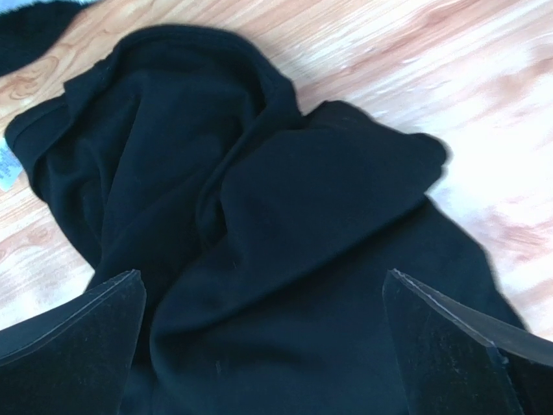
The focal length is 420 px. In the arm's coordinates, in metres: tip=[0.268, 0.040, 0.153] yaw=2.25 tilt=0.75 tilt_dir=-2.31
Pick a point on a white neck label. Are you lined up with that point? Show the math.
White neck label: pixel (0, 168)
Where the gripper would land if lowered straight down: (276, 258)
Error right in the picture: about -0.195 m
Error up in the picture: about 0.045 m
Picture right, in the arm's axes = (cos(yaw), sin(yaw)) = (cos(2.25), sin(2.25)) = (-0.628, 0.778)
Picture up, in the arm's axes = (-sin(yaw), cos(yaw)) = (-0.778, -0.628)
Move = error right * picture right + error up * picture up = -0.195 * (-0.628, 0.778) + 0.045 * (-0.778, -0.628) = (0.087, -0.180) m
New position = tip + move = (0.268, 0.040) + (0.087, -0.180) = (0.355, -0.140) m
Distance to move = sqrt(0.087^2 + (-0.180)^2) = 0.200 m
Lined up (within 0.02 m)? 0.200 >= 0.02, so no
